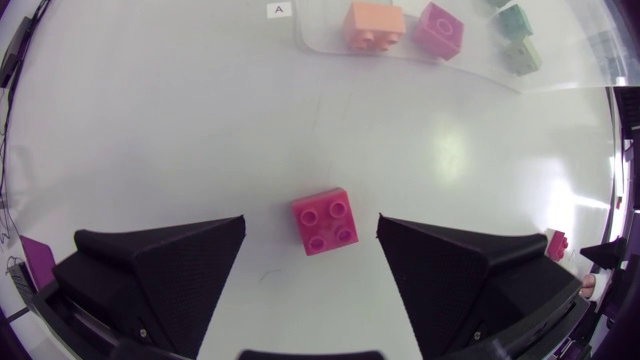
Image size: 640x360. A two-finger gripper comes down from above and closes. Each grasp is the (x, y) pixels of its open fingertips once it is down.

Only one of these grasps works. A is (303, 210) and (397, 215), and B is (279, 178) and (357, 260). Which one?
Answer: B

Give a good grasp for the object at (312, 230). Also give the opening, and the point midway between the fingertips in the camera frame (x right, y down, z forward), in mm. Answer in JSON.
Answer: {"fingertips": [[282, 231], [366, 205]], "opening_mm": 55, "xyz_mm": [9, 35, 137]}

